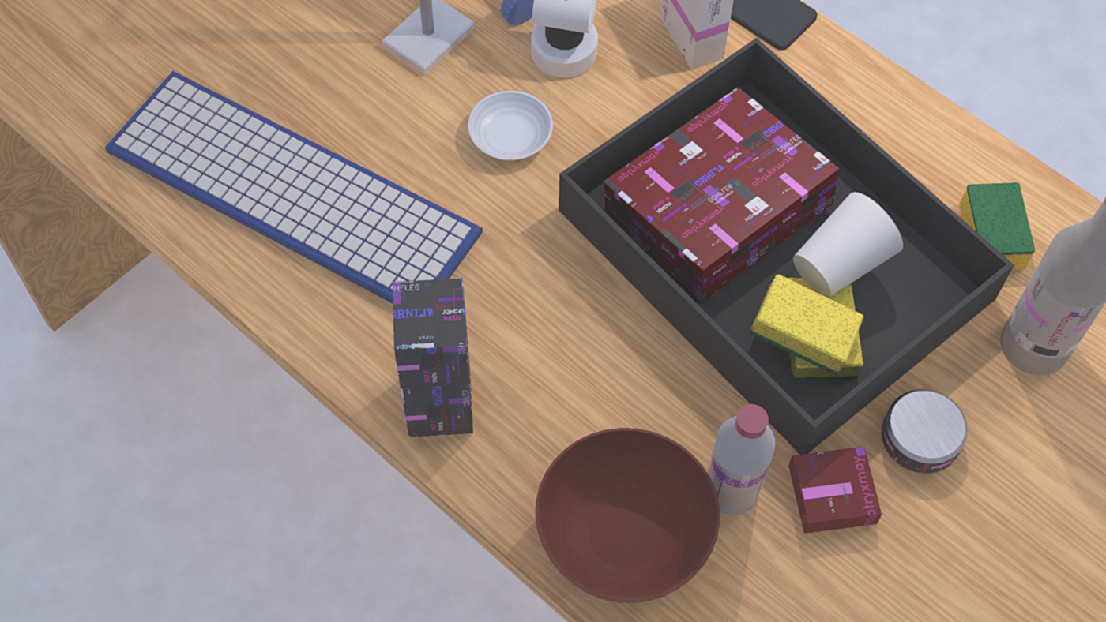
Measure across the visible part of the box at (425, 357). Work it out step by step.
Physical span ≈ 7.0 cm
Opposite edges: (395, 359), (469, 355)
Span in the image = √((469 - 395)² + (359 - 355)²) = 74 px
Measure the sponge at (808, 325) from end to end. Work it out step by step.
Physical span ≈ 10.3 cm
Opposite edges: (762, 303), (851, 346)
Span in the image = √((851 - 762)² + (346 - 303)²) = 99 px
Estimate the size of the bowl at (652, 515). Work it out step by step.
Physical span ≈ 18.3 cm
Opposite edges: (535, 515), (719, 515)
Span in the image = 719 - 535 = 184 px
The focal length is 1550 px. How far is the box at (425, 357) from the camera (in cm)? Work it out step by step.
Depth = focal length · physical span / span in the image = 1550 · 7.0 / 74 = 146.6 cm
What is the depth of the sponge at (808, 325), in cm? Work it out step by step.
Depth = focal length · physical span / span in the image = 1550 · 10.3 / 99 = 161.3 cm
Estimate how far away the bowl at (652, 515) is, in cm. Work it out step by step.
Depth = focal length · physical span / span in the image = 1550 · 18.3 / 184 = 154.2 cm
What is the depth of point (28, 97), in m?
1.847
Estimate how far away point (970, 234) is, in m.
1.683
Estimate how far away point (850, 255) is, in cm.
163.9
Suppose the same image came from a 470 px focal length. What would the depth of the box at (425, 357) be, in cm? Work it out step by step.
Depth = focal length · physical span / span in the image = 470 · 7.0 / 74 = 44.5 cm
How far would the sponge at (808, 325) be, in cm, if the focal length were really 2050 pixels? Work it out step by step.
Depth = focal length · physical span / span in the image = 2050 · 10.3 / 99 = 213.3 cm
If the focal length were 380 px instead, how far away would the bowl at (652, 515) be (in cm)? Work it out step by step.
Depth = focal length · physical span / span in the image = 380 · 18.3 / 184 = 37.8 cm
